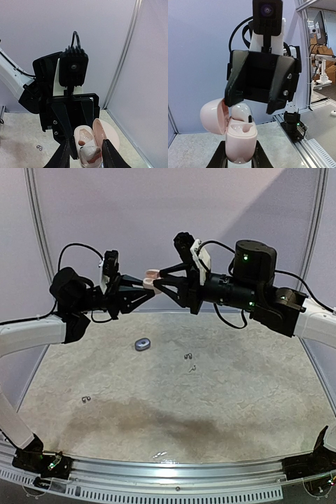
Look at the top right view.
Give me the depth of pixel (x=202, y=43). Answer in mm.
Around 668 mm.
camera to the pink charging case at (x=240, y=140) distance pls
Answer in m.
0.065 m.
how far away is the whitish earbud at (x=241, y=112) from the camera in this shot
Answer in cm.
9.0 cm.
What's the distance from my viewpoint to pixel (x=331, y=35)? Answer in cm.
Looks like 372.5 cm.
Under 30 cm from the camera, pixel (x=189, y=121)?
no
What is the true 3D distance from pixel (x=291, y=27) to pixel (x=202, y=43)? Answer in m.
roughly 0.583 m
